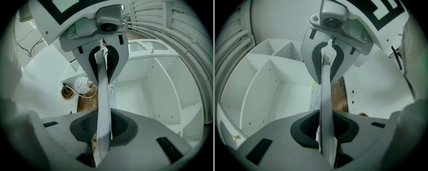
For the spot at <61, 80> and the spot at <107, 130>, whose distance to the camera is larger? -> The spot at <61, 80>
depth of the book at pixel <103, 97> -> Approx. 4.1in
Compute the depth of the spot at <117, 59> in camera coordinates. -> Approx. 3.3in
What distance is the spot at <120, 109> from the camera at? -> Approx. 14.6in
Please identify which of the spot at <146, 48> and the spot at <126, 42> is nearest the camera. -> The spot at <126, 42>
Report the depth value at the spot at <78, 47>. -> Approx. 2.4in
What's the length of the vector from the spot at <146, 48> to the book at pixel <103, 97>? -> Approx. 16.5in
